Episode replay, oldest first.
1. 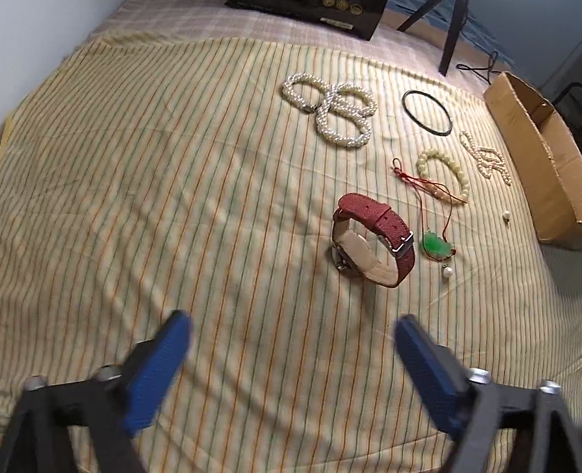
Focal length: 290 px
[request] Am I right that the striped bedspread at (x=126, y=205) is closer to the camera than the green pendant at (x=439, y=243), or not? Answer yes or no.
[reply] Yes.
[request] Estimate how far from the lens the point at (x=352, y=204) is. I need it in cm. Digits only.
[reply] 17.0
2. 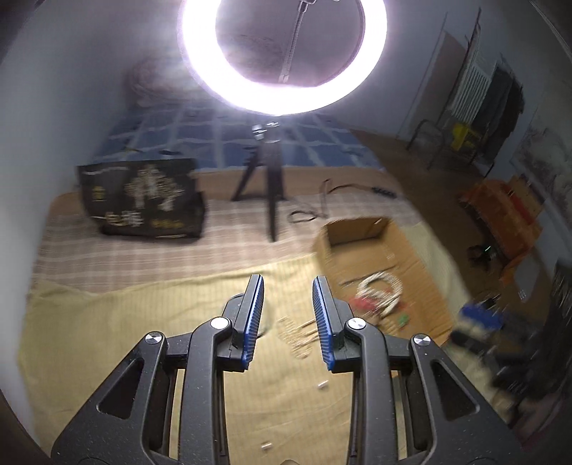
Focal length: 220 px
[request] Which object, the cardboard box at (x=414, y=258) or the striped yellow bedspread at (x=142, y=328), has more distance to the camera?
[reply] cardboard box
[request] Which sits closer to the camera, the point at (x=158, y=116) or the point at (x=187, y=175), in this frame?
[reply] point at (x=187, y=175)
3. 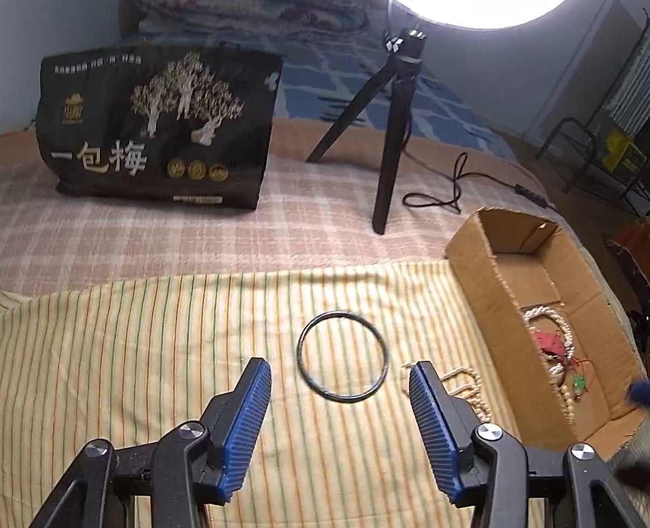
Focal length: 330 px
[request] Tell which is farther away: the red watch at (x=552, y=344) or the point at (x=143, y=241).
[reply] point at (x=143, y=241)
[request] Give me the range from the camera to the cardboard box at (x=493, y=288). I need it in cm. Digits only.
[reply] 25.5
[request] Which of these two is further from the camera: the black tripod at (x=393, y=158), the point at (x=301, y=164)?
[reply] point at (x=301, y=164)
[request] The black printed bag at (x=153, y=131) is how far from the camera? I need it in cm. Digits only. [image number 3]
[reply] 24.0
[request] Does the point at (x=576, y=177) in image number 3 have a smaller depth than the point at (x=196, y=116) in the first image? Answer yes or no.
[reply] No.
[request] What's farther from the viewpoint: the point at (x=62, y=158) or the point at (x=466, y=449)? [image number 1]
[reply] point at (x=62, y=158)
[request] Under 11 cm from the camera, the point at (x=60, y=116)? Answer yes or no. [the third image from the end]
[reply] No.
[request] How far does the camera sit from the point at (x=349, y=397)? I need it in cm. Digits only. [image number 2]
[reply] 23.5
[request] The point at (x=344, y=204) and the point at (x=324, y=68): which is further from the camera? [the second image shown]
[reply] point at (x=344, y=204)
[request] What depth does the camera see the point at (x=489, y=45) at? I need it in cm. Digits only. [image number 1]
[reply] 57.0
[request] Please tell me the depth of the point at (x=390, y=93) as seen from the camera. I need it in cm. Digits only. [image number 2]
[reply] 153.9
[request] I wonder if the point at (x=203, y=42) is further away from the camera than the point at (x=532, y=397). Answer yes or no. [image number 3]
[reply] Yes.
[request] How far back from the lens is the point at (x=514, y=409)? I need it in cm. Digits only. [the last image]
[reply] 23.3
